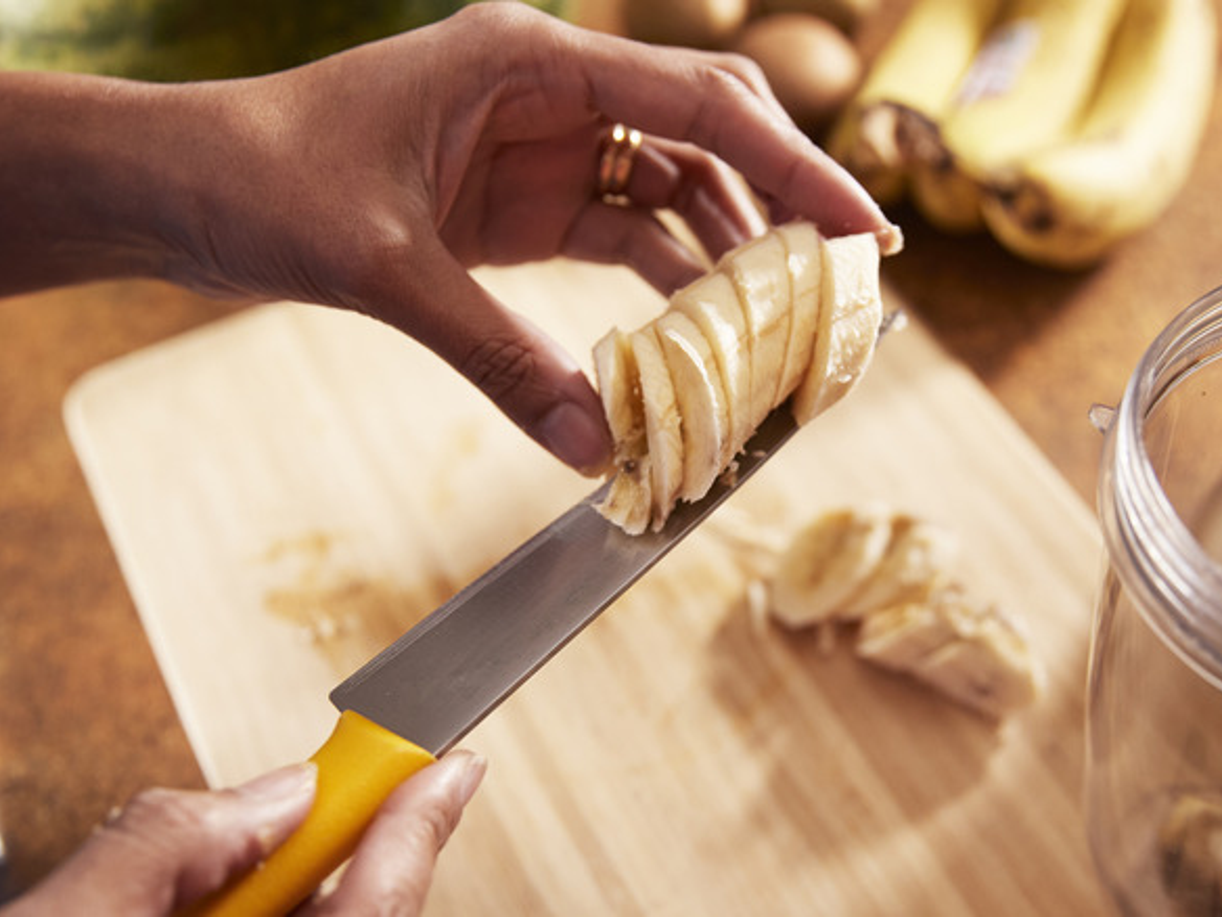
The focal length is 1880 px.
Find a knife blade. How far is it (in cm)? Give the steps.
Position in the image: (522, 612)
Opposite edges: (367, 717), (794, 423)
Apparent span = sqrt((794 - 367)**2 + (717 - 423)**2) = 518 px
Actual span ~ 11.5 cm
Distance = focal length * actual span / apparent span = 1880 * 11.5 / 518 = 41.7 cm
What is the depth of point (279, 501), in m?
0.536
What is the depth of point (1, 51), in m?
0.627
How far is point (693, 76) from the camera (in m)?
0.465
